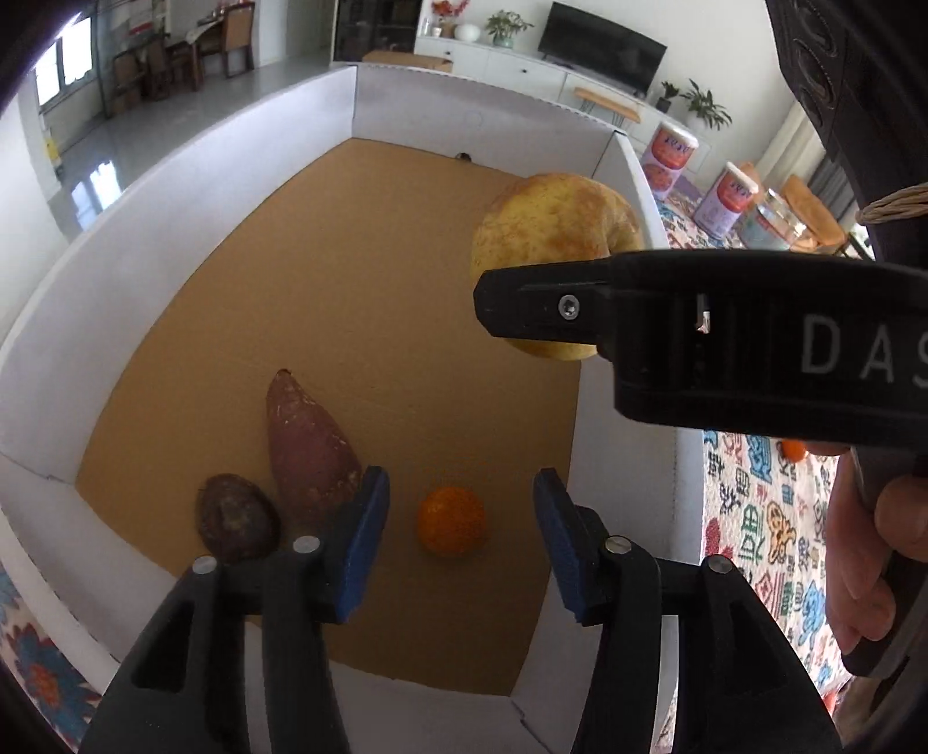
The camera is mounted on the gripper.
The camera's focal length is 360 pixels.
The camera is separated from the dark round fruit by 124 millimeters.
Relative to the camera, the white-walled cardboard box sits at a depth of 162 millimeters.
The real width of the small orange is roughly 32 millimeters.
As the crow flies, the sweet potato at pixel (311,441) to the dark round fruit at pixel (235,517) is 50 millimeters.
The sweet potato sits 140 millimeters from the camera.
